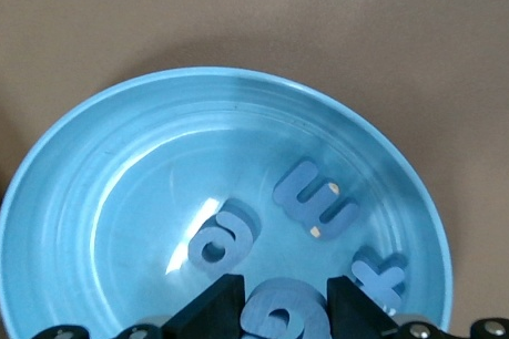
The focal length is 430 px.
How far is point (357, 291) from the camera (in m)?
0.134
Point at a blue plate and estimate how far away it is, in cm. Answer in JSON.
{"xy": [132, 175], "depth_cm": 19.9}
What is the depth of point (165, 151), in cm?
19.5
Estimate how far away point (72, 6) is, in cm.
18.6
